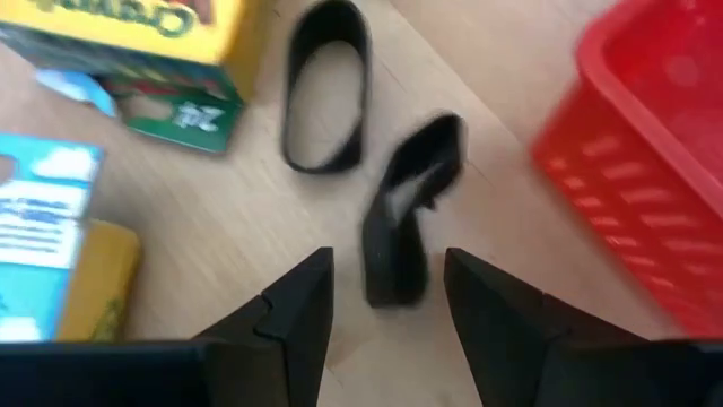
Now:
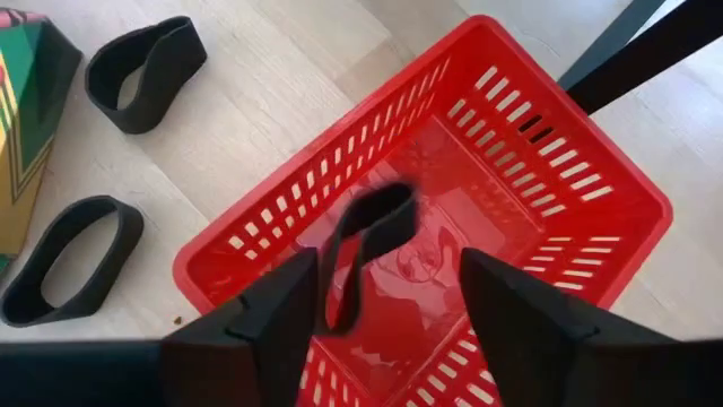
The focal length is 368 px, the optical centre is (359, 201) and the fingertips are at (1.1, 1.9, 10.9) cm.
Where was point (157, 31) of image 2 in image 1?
out of view
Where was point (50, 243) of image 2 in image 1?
[292, 71]
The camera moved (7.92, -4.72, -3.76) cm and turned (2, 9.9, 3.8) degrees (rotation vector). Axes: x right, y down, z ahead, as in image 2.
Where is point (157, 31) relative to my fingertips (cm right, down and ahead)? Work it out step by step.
Same point in image 1: out of view, so can't triangulate
Depth by eye ~ 16.7 cm
Right of the camera ~ -9.3 cm
Down from the camera ~ -7.8 cm
From the fingertips = (right, down, depth) - fingertips = (-9.3, -7.8, 16.7) - (1.1, 1.9, 10.9) = (-10.4, -9.7, 5.8) cm
If I closed now, would that point be between the fingertips? no
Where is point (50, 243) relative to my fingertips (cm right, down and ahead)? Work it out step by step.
Same point in image 1: (292, 71)
Lens distortion: small
Corrected for the turn = (292, 71) rotated by (-2, -9.9, -3.8) degrees = (216, 86)
Parallax in x = 216 - 50 = 166 px
Pixels from centre = 216 - 359 = -143 px
Depth = (focal length * move right - pixels from centre * move ahead) / parallax = (368 * 7.92 - (-143) * (-3.76)) / 166 = (2914.56 - 537.68) / 166 = 2376.88 / 166 = 14.3 cm
Right of the camera ~ -12.2 cm
Down from the camera ~ 1.7 cm
From the fingertips = (right, down, depth) - fingertips = (-12.2, 1.7, 14.3) - (1.1, 1.9, 10.9) = (-13.3, -0.2, 3.4) cm
If I closed now, would that point be between the fingertips? no
